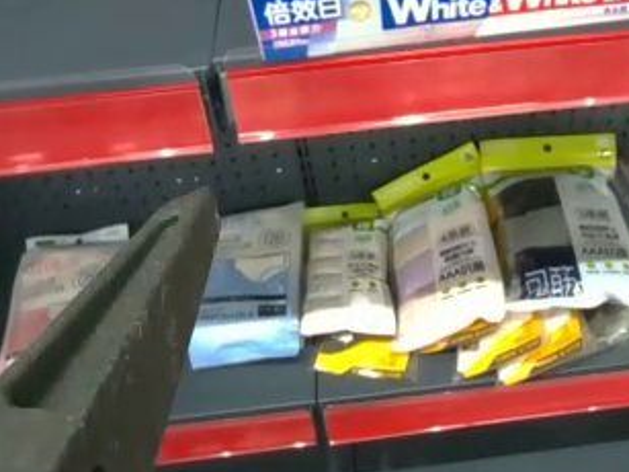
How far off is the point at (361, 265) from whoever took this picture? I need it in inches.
29.2
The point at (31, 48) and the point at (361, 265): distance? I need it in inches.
16.3
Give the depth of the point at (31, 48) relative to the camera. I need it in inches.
16.6
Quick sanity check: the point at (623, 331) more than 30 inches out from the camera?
No.
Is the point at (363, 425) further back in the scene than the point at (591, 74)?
Yes.
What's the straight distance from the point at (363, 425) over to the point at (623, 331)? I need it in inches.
10.9
